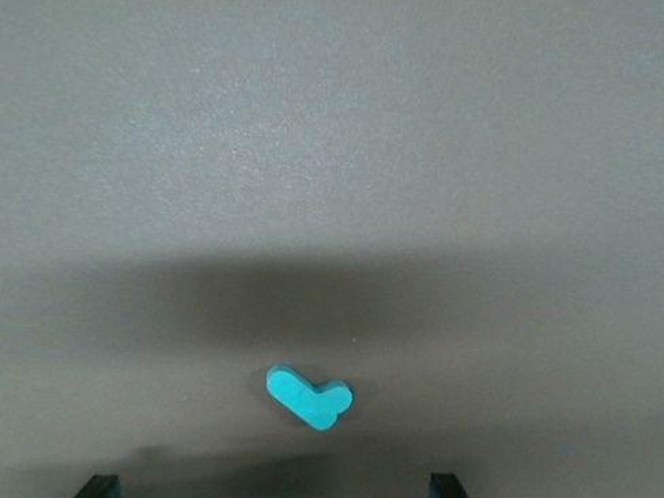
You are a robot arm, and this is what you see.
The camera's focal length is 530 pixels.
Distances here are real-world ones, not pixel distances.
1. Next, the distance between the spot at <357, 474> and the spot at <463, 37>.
Roughly 14.5 centimeters
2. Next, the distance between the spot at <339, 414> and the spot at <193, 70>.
Roughly 11.7 centimeters
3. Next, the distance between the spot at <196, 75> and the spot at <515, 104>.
Roughly 9.9 centimeters
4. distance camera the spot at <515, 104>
Roughly 17.2 centimeters
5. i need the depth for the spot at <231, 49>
Roughly 16.1 centimeters
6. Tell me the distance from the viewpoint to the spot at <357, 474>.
Roughly 17.4 centimeters
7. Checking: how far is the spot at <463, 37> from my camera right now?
Roughly 16.9 centimeters
